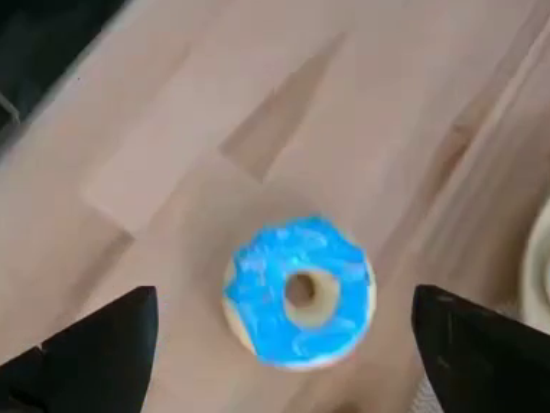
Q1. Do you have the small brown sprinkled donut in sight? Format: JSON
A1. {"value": false}

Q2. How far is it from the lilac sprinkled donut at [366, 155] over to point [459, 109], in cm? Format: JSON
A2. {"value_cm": null}

Q3. I'm trying to tell which is farther from the camera, point [371, 31] or the large blue-iced donut. Format: JSON
A3. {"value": "point [371, 31]"}

